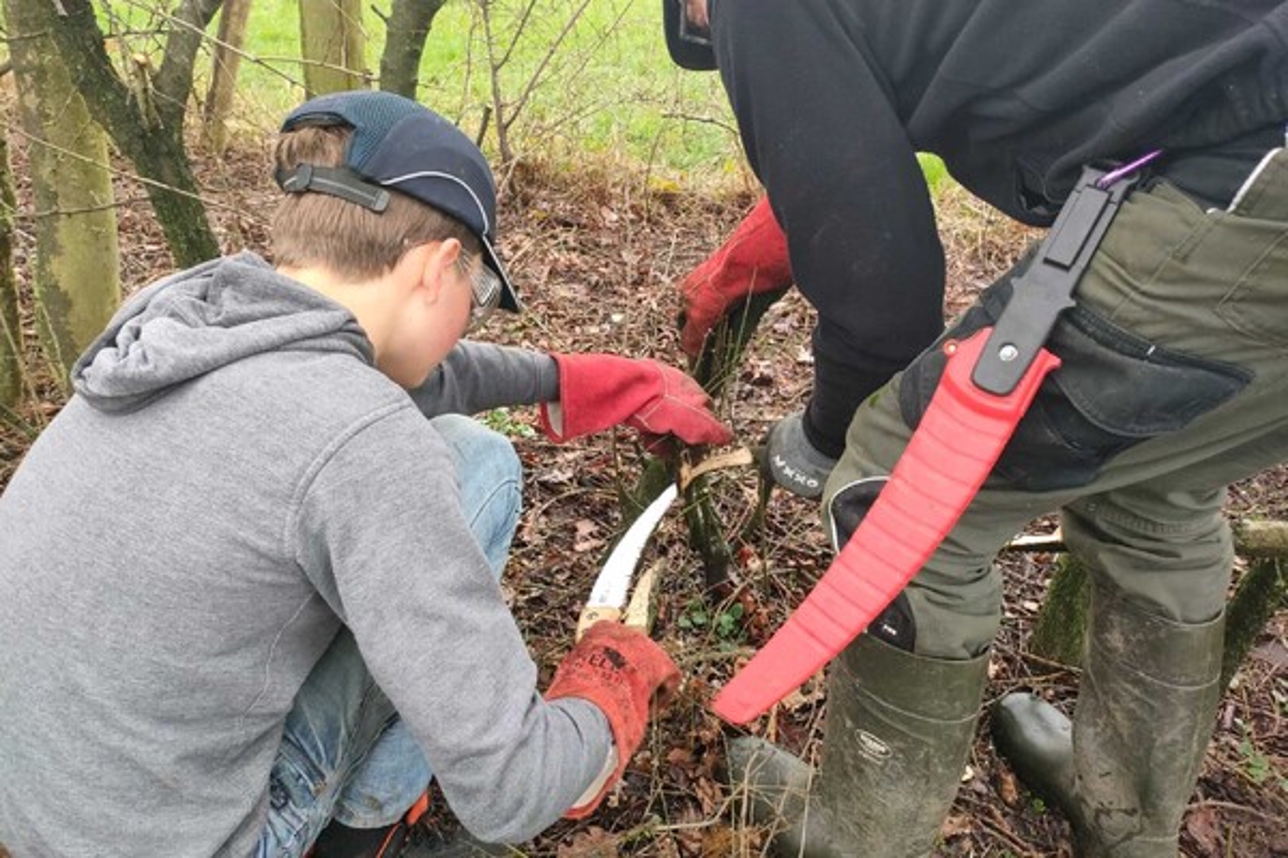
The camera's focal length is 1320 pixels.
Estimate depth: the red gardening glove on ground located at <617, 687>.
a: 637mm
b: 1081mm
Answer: b
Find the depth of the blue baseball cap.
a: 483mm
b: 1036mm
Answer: b
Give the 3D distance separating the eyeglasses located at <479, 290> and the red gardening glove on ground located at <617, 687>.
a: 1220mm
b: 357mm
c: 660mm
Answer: b
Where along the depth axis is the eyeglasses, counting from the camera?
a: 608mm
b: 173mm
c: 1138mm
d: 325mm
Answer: c
